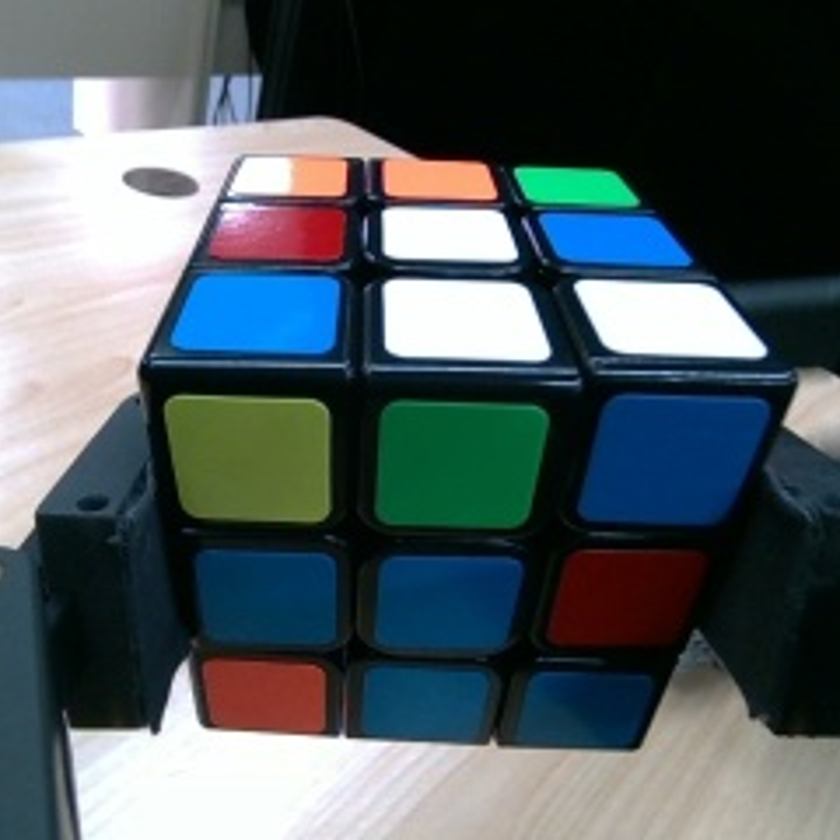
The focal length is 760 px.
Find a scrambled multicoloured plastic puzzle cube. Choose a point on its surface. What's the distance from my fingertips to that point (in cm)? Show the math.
Where the fingertips would meet: pixel (413, 469), depth ≈ 11.4 cm
Scrambled multicoloured plastic puzzle cube: pixel (456, 442), depth ≈ 7.3 cm
Ahead = object depth - fingertip depth = 7.3 - 11.4 = -4.1 cm
Right of the fingertips ≈ 0.1 cm
Down from the fingertips ≈ -0.5 cm
Distance = √(ahead² + right² + down²) = √((-4.1)² + 0.1² + (-0.5)²) = 4.1 cm
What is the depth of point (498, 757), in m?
0.220
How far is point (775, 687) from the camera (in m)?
0.073
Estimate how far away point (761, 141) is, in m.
0.999
